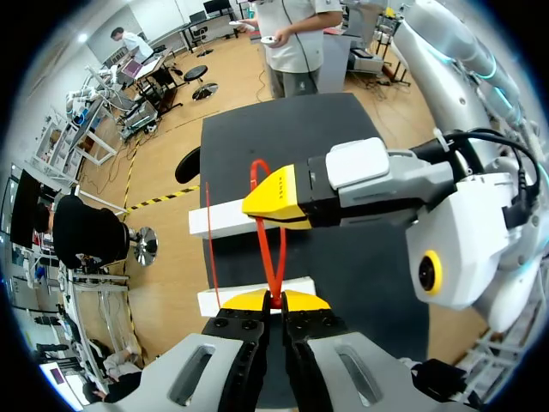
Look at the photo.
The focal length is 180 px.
The picture puts point x=413, y=322 at a depth of 38.9 centimetres.
distance from point x=288, y=275 to point x=413, y=322 is roughly 46.6 centimetres
The nearer to the camera, of point x=288, y=275 and point x=263, y=132, is point x=288, y=275.
The range from the camera to point x=238, y=258 is 50.9 centimetres.
The depth of point x=319, y=145 is 58.6 centimetres.
The picture puts point x=400, y=295 at a depth of 42.6 centimetres.
The estimated depth of point x=222, y=190 from the camera is 57.1 centimetres.
